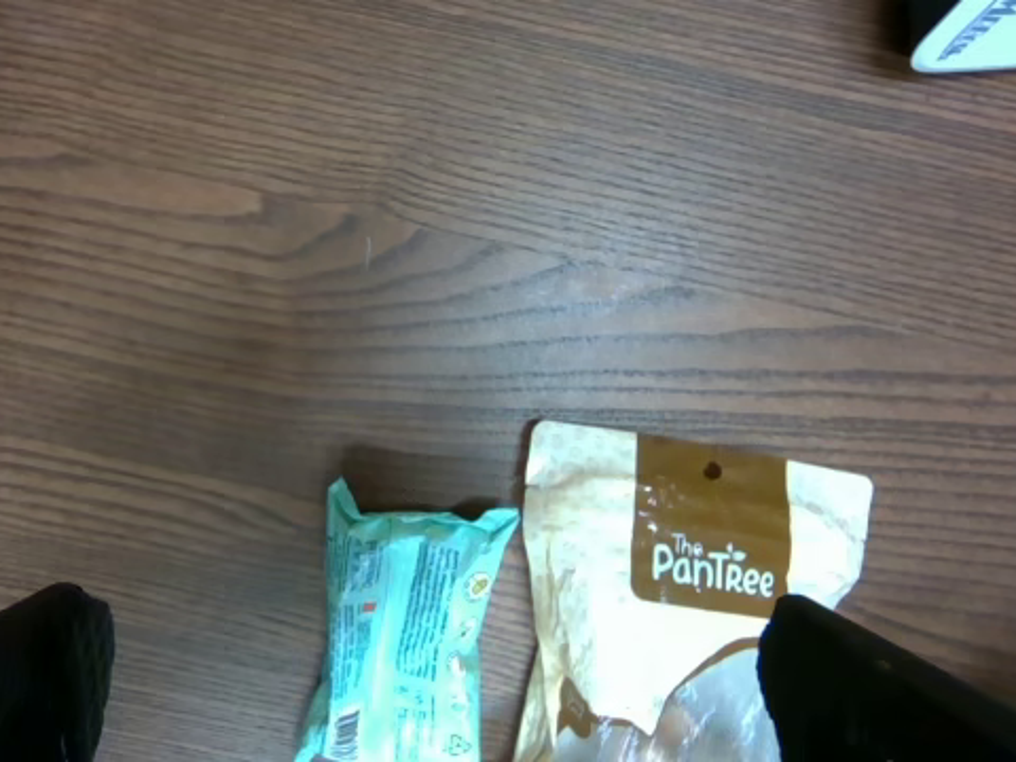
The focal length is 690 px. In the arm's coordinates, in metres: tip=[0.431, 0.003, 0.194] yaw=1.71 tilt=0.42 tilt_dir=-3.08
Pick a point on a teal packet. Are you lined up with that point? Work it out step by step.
Teal packet: at (411, 561)
Going straight down, the gripper lands at: (412, 443)
Gap right in the image: about 0.000 m
Gap up in the image: about -0.042 m
Image right, in the arm's axes = (cos(yaw), sin(yaw)) = (cos(1.71), sin(1.71)) = (-0.139, 0.990)
Image up, in the arm's axes = (-sin(yaw), cos(yaw)) = (-0.990, -0.139)
Move = gap right * image right + gap up * image up = 0.000 * (-0.139, 0.990) + (-0.042) * (-0.990, -0.139) = (0.042, 0.006) m
Target = tip + move = (0.431, 0.003) + (0.042, 0.006) = (0.473, 0.009) m
Distance to move = sqrt(0.042^2 + 0.006^2) = 0.042 m
Lined up (within 0.02 m)? 0.042 >= 0.02, so no
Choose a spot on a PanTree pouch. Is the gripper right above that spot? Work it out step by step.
PanTree pouch: at (678, 530)
Going straight down, the gripper lands at: (412, 443)
Gap right in the image: about 0.107 m
Gap up in the image: about -0.031 m
Image right, in the arm's axes = (cos(yaw), sin(yaw)) = (cos(1.71), sin(1.71)) = (-0.139, 0.990)
Image up, in the arm's axes = (-sin(yaw), cos(yaw)) = (-0.990, -0.139)
Move = gap right * image right + gap up * image up = 0.107 * (-0.139, 0.990) + (-0.031) * (-0.990, -0.139) = (0.016, 0.110) m
Target = tip + move = (0.431, 0.003) + (0.016, 0.110) = (0.447, 0.113) m
Distance to move = sqrt(0.016^2 + 0.110^2) = 0.111 m
Lined up (within 0.02 m)? 0.111 >= 0.02, so no
